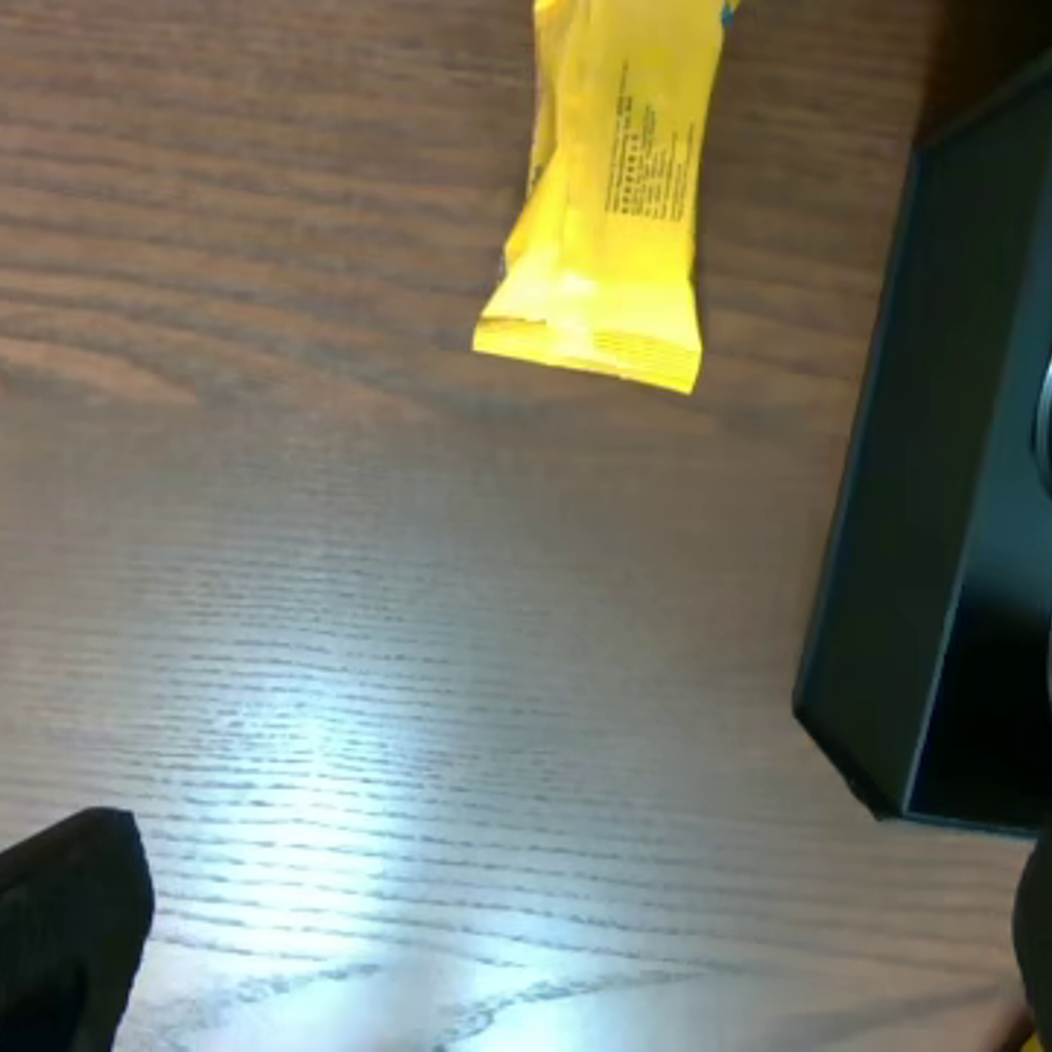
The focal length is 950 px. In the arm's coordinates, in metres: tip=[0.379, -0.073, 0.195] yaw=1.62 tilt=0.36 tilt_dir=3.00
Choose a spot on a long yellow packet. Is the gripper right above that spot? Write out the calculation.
Long yellow packet: pixel (591, 311)
Going straight down, the gripper lands at: (527, 567)
Offset right in the image ≈ 0.017 m
Offset up in the image ≈ 0.076 m
Image right, in the arm's axes = (cos(yaw), sin(yaw)) = (cos(1.62), sin(1.62)) = (-0.049, 0.999)
Image up, in the arm's axes = (-sin(yaw), cos(yaw)) = (-0.999, -0.049)
Move = offset right · image right + offset up · image up = 0.017 · (-0.049, 0.999) + 0.076 · (-0.999, -0.049) = (-0.077, 0.013) m
Goal = tip + move = (0.379, -0.073) + (-0.077, 0.013) = (0.302, -0.060) m
Length of the move = √((-0.077)² + 0.013²) = 0.078 m
Lined up (within 0.02 m)? 0.078 ≥ 0.02, so no
